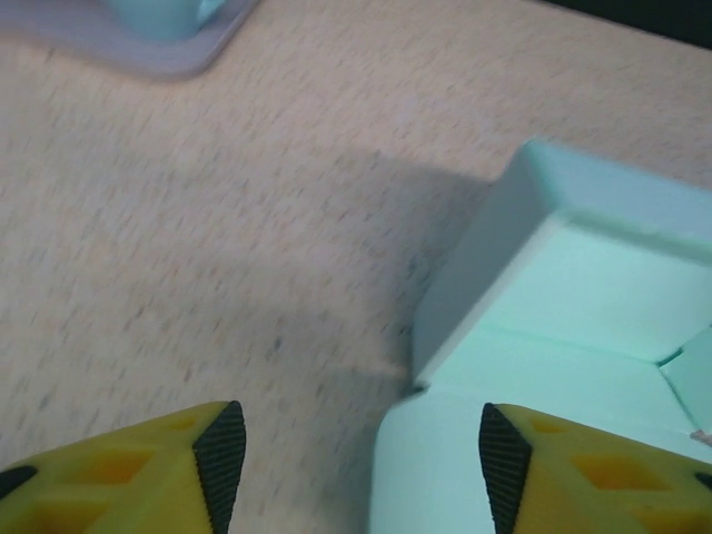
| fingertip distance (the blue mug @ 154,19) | 28.9 cm |
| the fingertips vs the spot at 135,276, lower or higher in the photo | lower |
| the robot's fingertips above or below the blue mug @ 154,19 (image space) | below |
